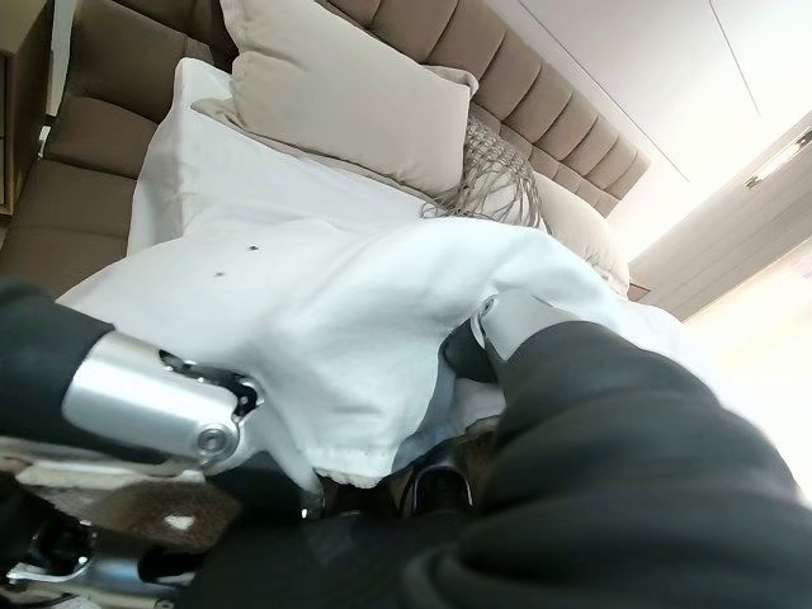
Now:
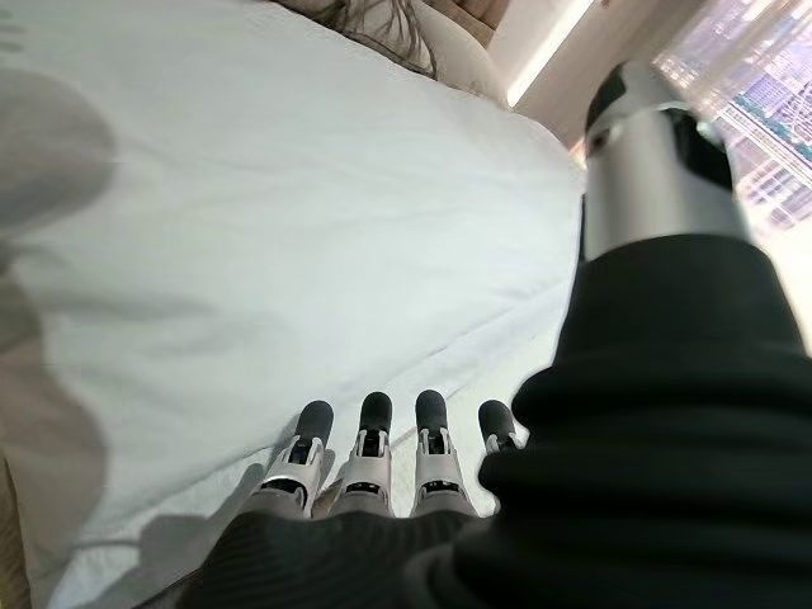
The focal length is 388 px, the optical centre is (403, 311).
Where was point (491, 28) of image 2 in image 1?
[616, 198]
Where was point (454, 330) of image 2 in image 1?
out of view
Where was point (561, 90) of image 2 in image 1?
[687, 256]
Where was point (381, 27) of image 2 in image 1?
[500, 208]
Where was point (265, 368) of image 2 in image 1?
out of view
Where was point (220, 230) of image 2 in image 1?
out of view
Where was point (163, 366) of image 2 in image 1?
out of view
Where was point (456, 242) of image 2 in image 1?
out of view
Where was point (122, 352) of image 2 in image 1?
out of view
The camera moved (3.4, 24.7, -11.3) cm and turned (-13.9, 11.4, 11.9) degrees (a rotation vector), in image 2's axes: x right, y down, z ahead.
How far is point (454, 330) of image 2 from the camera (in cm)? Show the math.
Same point in image 1: out of view, so can't triangulate
Depth ≈ 36.6 cm
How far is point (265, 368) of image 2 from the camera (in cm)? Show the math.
Same point in image 1: out of view, so can't triangulate
Depth ≈ 29.1 cm
